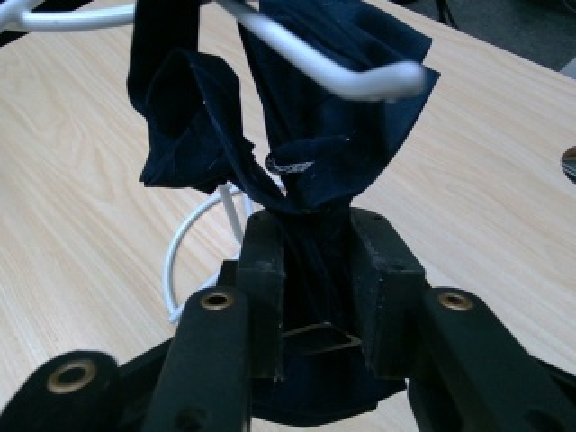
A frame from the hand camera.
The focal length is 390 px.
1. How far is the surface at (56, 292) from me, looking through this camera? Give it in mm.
Approx. 273 mm.
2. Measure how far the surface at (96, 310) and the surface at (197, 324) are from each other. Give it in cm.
Approx. 23.5 cm.
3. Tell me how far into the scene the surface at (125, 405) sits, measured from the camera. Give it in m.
Approx. 0.062 m.
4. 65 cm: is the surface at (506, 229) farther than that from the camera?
No.
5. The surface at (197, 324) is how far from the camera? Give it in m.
Approx. 0.064 m.
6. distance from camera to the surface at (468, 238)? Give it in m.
Approx. 0.273 m.
